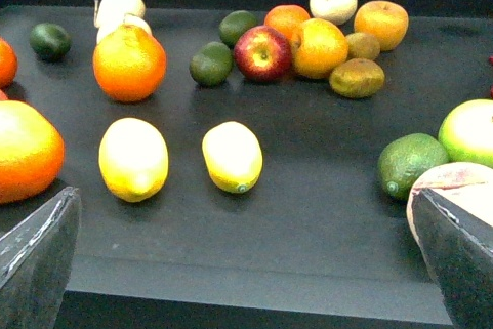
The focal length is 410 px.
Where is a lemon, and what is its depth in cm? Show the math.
Pixel: (133, 158)
Opposite edges: (98, 160), (168, 160)
Span in the image = 168 - 98 = 70 px
True span ≈ 6.7 cm
Depth = focal length × true span / span in the image = 410 × 6.7 / 70 = 39.2 cm
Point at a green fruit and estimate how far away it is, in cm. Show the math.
Pixel: (409, 164)
Opposite edges: (381, 186), (434, 138)
Span in the image = √((434 - 381)² + (186 - 138)²) = 72 px
True span ≈ 7.3 cm
Depth = focal length × true span / span in the image = 410 × 7.3 / 72 = 41.6 cm
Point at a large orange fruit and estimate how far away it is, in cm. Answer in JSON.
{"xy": [6, 152], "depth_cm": 35.9}
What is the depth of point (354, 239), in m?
0.360
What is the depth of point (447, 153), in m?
0.402
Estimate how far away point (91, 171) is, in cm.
43.9
